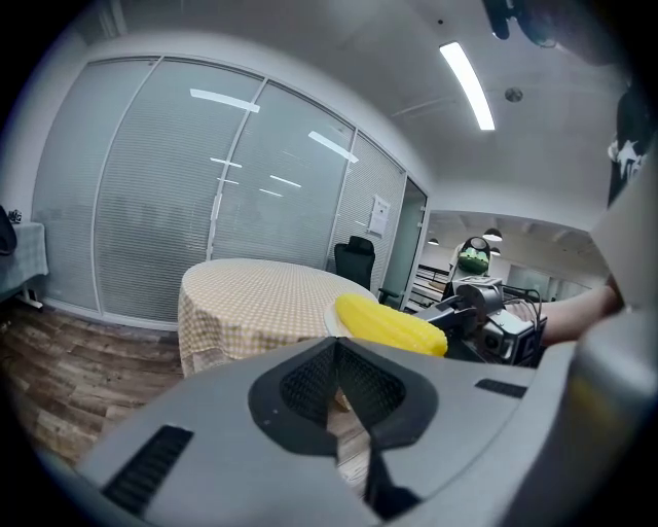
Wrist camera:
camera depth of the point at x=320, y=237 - 1.47 m
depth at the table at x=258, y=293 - 0.54 m
